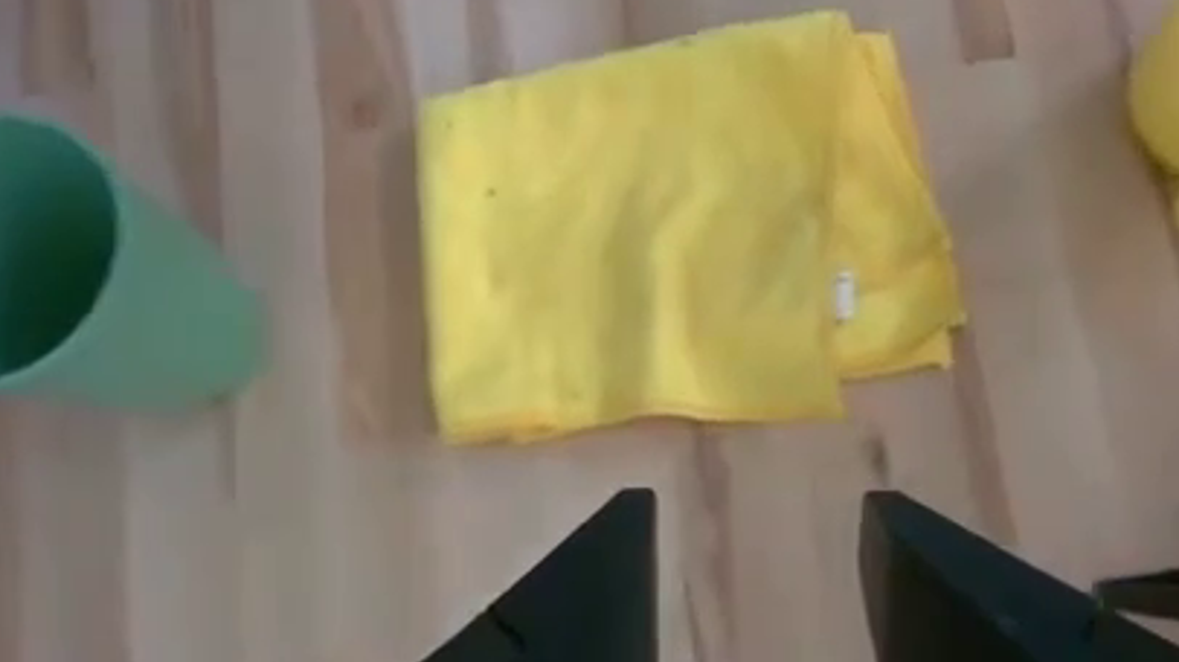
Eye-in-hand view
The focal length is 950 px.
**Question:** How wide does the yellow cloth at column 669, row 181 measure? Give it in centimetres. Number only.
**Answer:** 21.0

